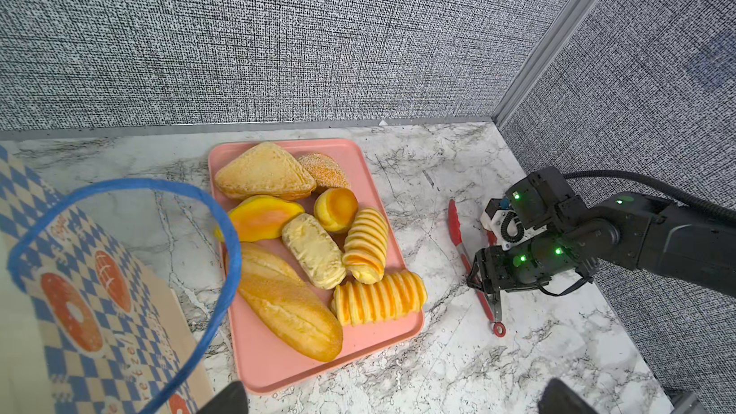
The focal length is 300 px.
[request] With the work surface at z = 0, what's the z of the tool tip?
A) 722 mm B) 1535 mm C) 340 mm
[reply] C) 340 mm
